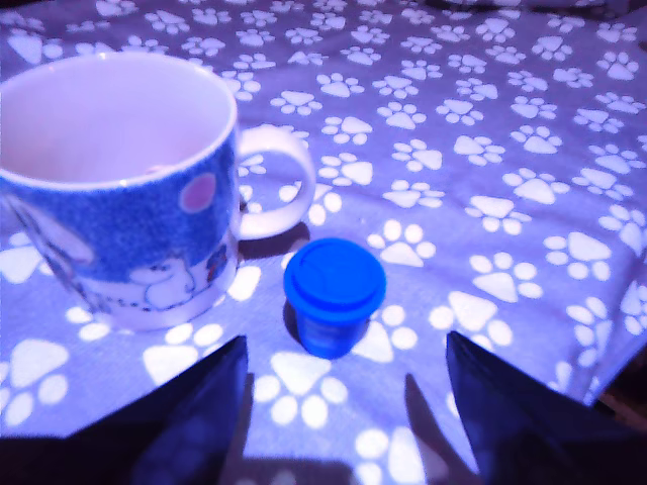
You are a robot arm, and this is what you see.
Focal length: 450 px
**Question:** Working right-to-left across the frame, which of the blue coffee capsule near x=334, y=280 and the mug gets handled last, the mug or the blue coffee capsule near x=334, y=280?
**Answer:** The mug

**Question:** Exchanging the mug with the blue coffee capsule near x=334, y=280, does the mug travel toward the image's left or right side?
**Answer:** Right

